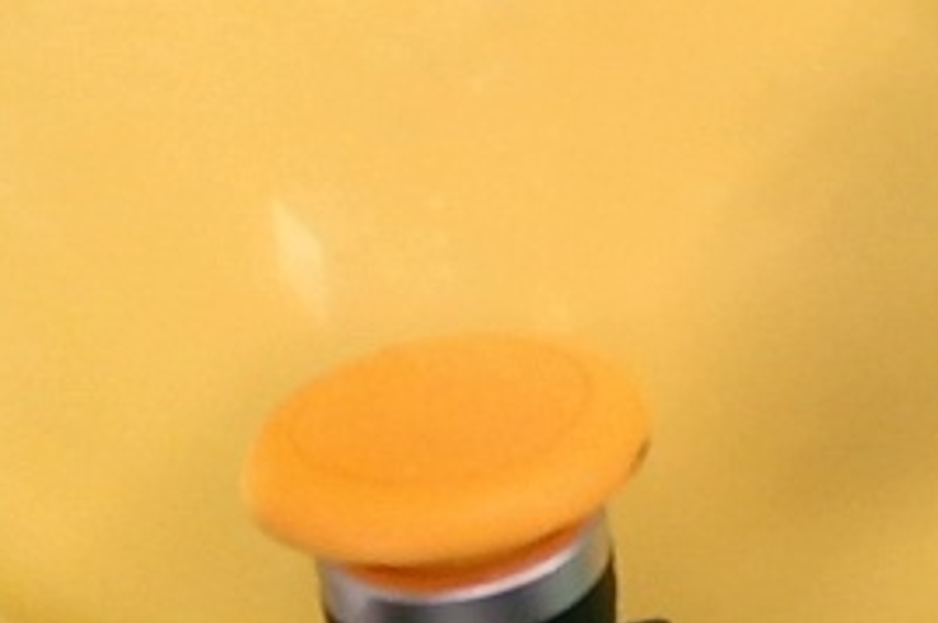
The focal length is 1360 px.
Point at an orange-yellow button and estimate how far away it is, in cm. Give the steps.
Location: (435, 453)
Endpoints: (253, 451), (642, 451)
Size in the image = 642 - 253 = 389 px
Physical size ≈ 4.0 cm
Distance = focal length * physical size / size in the image = 1360 * 4.0 / 389 = 14.0 cm
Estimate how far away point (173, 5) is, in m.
0.22
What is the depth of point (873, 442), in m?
0.24
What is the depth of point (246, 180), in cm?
22.4
